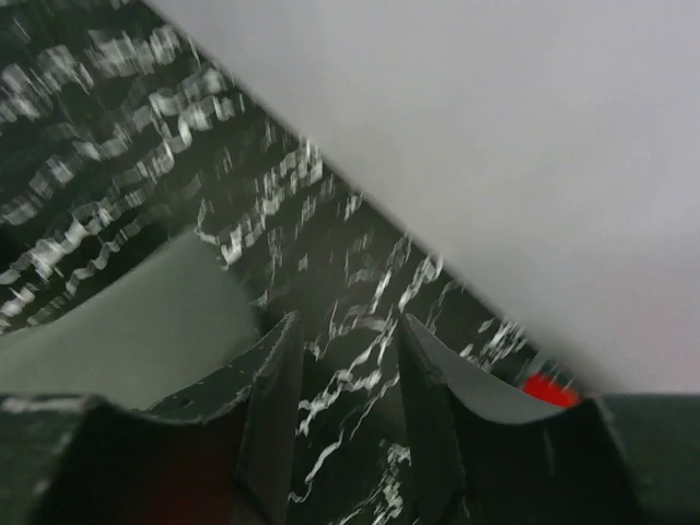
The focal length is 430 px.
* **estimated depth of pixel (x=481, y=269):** 21.5 inches
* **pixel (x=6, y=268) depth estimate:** 16.5 inches
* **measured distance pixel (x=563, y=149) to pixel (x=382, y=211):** 10.2 inches
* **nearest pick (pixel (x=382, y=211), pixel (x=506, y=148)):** pixel (x=506, y=148)
